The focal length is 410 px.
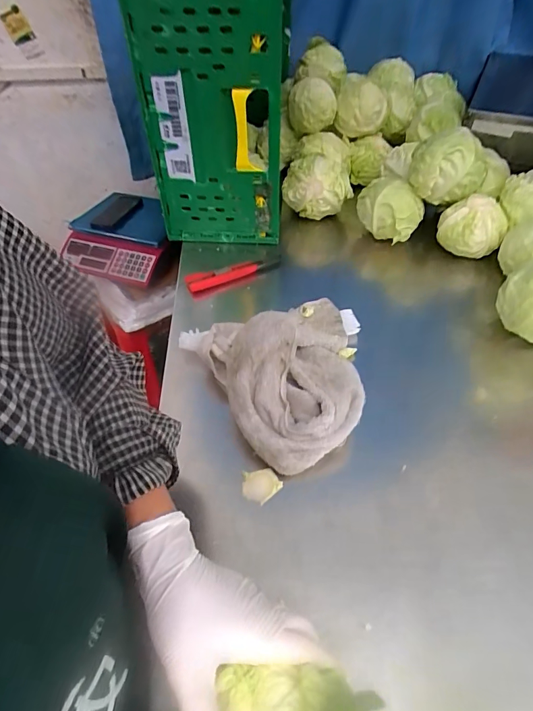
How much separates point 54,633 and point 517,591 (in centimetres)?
40.4

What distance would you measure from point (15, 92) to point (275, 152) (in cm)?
93.0

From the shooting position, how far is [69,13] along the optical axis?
93.2 cm

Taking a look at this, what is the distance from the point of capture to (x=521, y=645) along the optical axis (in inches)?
14.02

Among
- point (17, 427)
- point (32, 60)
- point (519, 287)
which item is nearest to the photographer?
point (17, 427)

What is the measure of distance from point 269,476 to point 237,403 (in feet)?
0.30

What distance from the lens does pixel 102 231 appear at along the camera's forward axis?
1.09 meters

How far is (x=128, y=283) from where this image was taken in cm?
107.7

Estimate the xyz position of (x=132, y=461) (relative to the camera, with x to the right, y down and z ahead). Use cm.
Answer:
(-10.1, 8.0, 30.9)

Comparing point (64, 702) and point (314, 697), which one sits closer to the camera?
point (64, 702)

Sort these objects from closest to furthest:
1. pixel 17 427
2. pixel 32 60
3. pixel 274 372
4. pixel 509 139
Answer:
pixel 17 427 < pixel 274 372 < pixel 509 139 < pixel 32 60

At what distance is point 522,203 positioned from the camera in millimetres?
684

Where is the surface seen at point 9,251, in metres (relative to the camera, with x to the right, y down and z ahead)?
(-0.156, -0.063, 0.248)

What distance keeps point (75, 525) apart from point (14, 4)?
4.193 feet

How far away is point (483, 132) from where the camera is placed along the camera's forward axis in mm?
818

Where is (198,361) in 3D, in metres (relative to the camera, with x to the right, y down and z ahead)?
(-0.098, 0.009, 0.587)

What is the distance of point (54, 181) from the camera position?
125.9 centimetres

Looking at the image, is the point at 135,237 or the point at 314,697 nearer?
the point at 314,697

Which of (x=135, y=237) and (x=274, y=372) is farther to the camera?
(x=135, y=237)

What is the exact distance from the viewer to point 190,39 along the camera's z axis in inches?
21.78

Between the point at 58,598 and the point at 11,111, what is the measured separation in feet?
4.55

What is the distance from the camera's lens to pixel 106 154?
1.22 metres

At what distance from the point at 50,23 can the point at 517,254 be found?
1.15m
